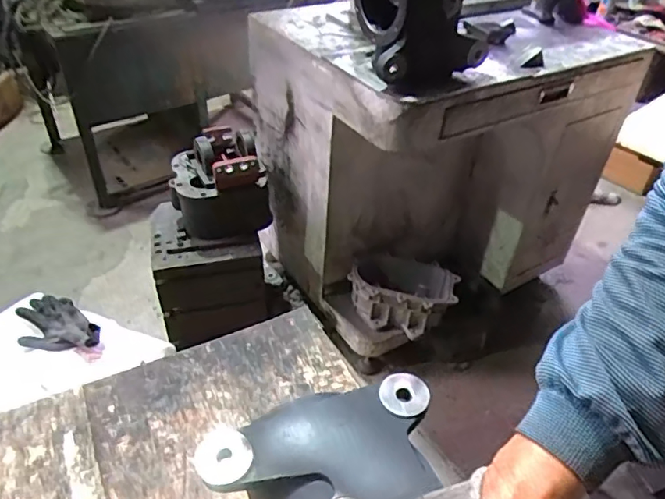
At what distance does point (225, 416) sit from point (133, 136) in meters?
2.02

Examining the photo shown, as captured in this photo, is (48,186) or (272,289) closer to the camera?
(272,289)

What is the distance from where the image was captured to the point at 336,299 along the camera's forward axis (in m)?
1.49

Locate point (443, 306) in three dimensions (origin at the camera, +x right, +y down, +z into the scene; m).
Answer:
(0.287, 0.148, 1.374)

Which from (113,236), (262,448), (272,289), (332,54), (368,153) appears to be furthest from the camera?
(113,236)

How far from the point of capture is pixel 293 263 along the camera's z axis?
1.67m

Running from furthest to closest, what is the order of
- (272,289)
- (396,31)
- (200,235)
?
(272,289) → (200,235) → (396,31)

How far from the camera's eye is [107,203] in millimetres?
2279

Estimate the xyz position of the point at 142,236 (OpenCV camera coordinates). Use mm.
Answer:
(-765, -52, 2140)

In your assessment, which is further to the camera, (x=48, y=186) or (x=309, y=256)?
(x=48, y=186)

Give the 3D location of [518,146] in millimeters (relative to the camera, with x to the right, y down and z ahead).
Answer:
(525, -290, 1501)

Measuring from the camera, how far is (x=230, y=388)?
2.589 ft

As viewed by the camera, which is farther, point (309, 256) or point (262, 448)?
point (309, 256)

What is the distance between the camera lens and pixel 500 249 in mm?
1560

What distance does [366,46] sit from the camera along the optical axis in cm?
117.9

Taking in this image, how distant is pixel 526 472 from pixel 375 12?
2.875ft

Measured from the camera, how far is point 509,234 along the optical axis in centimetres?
153.1

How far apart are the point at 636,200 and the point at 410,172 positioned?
1.33 meters

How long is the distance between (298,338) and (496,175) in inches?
35.82

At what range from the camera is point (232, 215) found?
1.40 m

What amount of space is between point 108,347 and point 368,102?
0.70 metres

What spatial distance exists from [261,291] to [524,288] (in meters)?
0.85

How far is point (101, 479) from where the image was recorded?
675 millimetres
